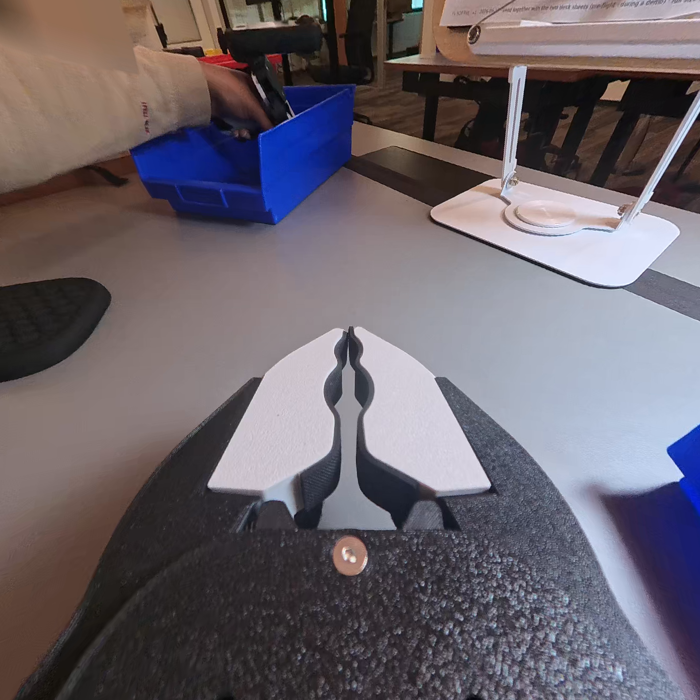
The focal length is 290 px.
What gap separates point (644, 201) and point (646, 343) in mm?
169

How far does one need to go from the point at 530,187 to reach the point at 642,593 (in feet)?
1.44

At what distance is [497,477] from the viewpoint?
0.07 meters

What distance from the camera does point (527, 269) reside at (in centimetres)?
29.2

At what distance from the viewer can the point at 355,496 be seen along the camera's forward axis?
16.8cm

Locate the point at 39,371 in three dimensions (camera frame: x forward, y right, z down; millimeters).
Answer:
(251, -265, 19)

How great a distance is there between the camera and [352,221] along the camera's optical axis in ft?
1.27

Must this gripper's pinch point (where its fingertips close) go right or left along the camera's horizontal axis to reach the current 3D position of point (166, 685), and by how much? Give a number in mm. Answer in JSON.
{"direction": "left", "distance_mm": 23}

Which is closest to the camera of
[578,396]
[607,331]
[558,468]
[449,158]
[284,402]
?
[284,402]

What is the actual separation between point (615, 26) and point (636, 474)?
0.939 ft

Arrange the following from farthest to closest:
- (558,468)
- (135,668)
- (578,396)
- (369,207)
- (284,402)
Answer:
(369,207), (578,396), (558,468), (284,402), (135,668)

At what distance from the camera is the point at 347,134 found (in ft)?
1.65

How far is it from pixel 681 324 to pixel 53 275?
63.4 cm

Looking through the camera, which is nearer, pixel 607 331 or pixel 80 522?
pixel 80 522

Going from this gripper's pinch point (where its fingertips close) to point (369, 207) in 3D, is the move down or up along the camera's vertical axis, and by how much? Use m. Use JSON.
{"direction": "up", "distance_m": 0.190}

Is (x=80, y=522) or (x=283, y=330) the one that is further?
(x=283, y=330)

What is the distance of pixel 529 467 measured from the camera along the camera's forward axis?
0.224 feet

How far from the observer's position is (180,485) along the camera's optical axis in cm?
6.4

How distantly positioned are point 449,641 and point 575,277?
32.8 cm

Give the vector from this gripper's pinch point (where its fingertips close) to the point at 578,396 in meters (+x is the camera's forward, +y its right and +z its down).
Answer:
(0.054, 0.155, 0.040)

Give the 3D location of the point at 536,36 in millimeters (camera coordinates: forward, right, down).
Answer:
(226, 144, -242)

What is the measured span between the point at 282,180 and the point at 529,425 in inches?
15.03

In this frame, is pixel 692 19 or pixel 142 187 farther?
pixel 142 187

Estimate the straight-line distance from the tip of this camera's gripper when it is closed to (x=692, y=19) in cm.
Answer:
27.4

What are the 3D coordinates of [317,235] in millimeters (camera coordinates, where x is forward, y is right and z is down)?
(369, -41, -144)

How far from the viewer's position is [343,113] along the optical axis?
1.522 feet

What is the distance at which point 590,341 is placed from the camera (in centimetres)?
22.8
